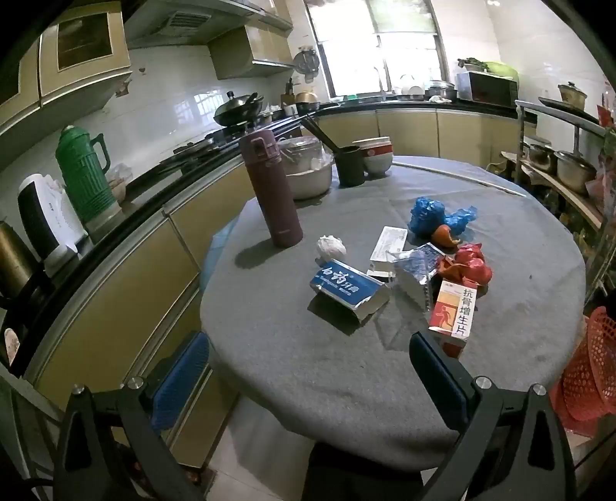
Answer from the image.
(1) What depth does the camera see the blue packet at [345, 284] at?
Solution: About 0.297 m
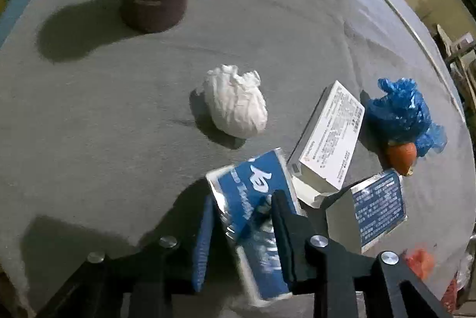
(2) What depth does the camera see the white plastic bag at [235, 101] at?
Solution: About 0.152 m
